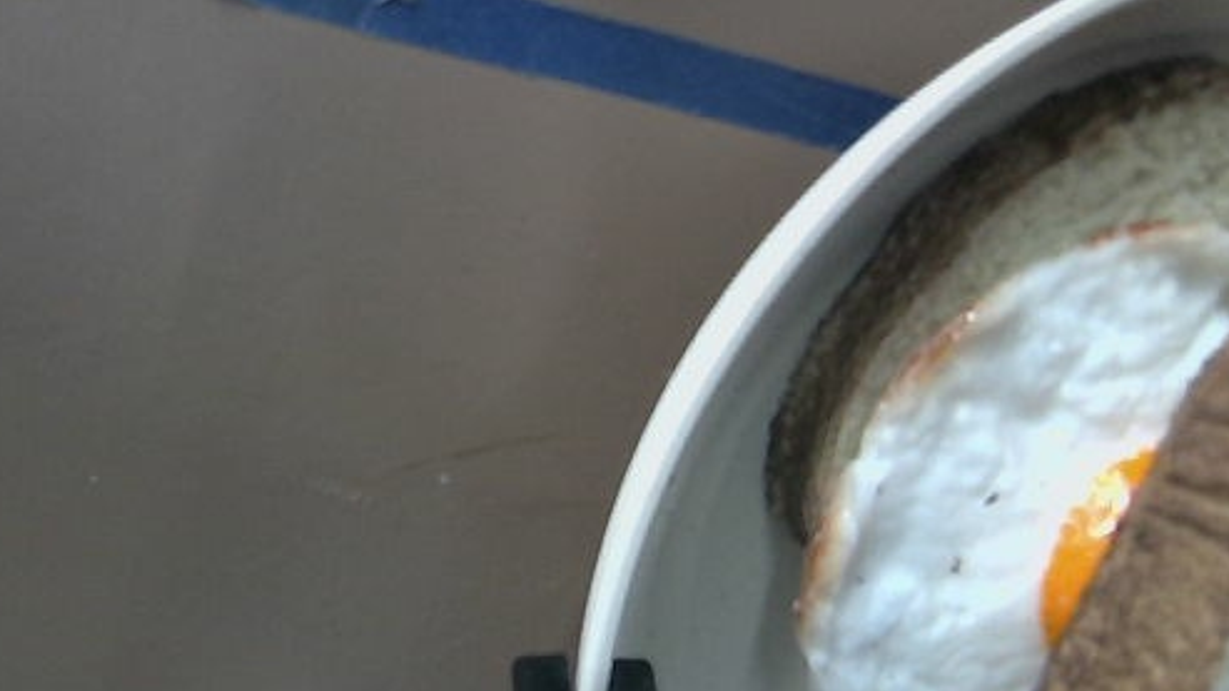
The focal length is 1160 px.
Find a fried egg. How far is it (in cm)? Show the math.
Location: (1005, 452)
Edge pixels: (883, 399), (1112, 531)
Size in pixels = √((1112 - 883)² + (531 - 399)²) = 264 px
True size ≈ 3.4 cm
Distance = focal length × true size / size in pixels = 1160 × 3.4 / 264 = 14.9 cm
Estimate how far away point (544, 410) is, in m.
0.179
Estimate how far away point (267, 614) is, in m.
0.182
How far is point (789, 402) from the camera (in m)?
0.160
